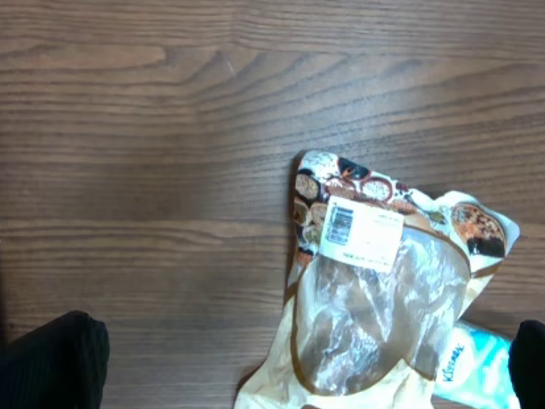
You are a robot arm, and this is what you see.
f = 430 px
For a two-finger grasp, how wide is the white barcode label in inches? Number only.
1.9

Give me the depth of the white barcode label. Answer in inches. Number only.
10.7

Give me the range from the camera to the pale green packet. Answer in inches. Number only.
12.0

